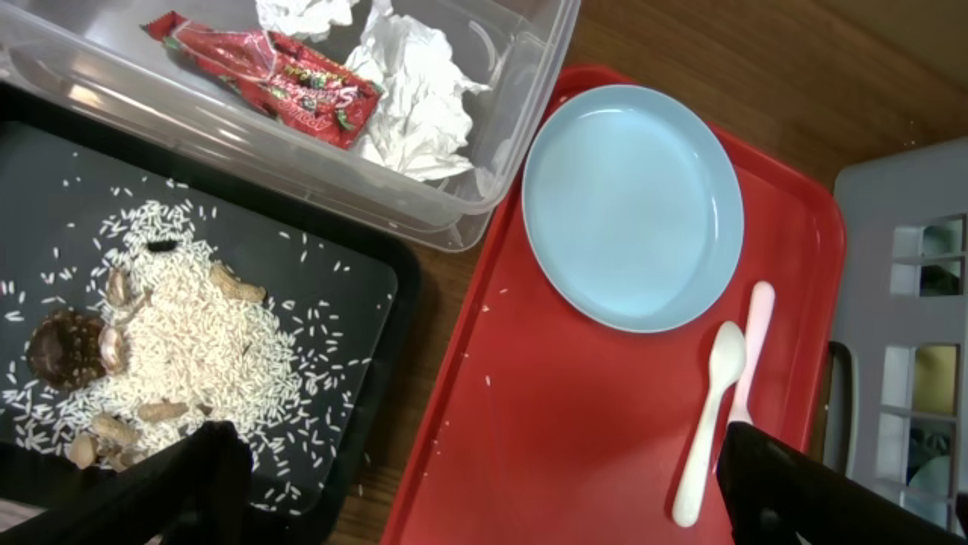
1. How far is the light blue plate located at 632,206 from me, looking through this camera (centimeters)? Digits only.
37.9
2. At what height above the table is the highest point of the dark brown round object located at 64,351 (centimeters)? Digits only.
1.8
